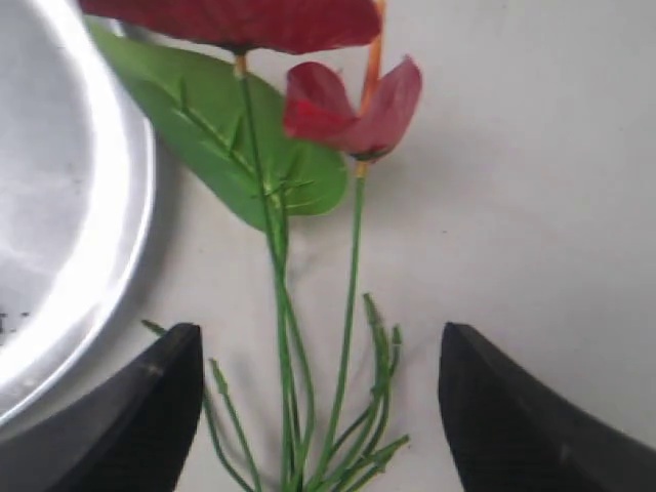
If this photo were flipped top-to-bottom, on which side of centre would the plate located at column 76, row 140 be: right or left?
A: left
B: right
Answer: A
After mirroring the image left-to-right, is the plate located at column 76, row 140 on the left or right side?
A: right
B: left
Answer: A
